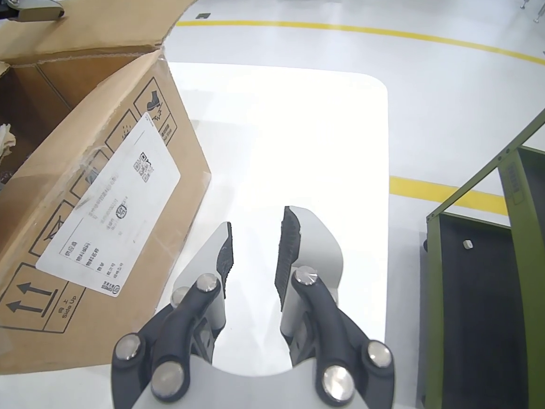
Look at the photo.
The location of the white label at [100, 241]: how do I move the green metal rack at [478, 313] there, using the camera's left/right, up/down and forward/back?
left: 79.6cm / up: 25.4cm / back: 47.4cm

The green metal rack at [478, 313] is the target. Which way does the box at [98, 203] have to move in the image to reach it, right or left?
right

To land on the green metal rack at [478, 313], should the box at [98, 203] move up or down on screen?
down

